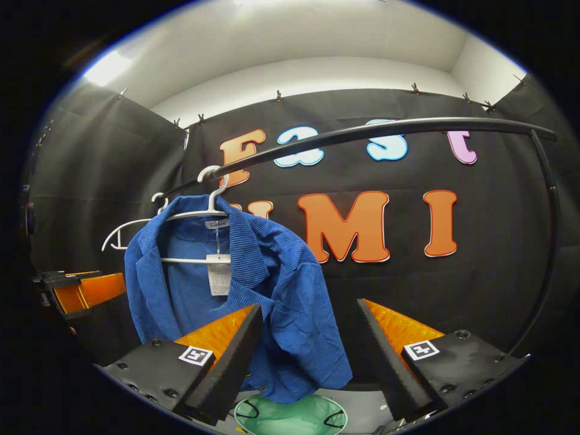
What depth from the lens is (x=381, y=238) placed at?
2.208 feet

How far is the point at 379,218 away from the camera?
684 mm

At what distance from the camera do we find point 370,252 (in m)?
0.680

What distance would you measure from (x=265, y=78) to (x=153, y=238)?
4.642 feet

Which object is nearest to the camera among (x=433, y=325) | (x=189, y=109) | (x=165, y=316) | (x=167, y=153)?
(x=165, y=316)

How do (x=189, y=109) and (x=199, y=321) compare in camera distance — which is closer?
(x=199, y=321)

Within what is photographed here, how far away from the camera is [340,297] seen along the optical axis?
703 mm

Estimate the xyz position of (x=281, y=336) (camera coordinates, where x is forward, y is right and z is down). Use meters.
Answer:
(0.295, -0.020, 0.248)

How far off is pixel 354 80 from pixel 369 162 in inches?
27.96

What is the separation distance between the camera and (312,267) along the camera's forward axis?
34.3cm

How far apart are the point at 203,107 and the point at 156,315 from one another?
60.98 inches

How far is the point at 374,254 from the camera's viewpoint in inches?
26.55

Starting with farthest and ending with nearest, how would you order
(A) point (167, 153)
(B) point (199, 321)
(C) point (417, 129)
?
(A) point (167, 153)
(B) point (199, 321)
(C) point (417, 129)

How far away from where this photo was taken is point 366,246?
0.688 metres

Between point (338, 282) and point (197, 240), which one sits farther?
point (338, 282)

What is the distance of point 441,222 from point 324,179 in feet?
1.739

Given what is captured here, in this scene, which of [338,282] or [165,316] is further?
[338,282]

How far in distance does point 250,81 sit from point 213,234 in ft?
4.580

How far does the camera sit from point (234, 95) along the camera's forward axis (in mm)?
1097

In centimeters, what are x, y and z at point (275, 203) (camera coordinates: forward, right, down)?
(82.2, -6.4, -6.6)

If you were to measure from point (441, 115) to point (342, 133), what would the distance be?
3.303 feet

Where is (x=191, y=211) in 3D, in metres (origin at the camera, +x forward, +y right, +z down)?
(0.333, -0.188, -0.014)

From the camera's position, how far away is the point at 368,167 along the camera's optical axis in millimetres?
726
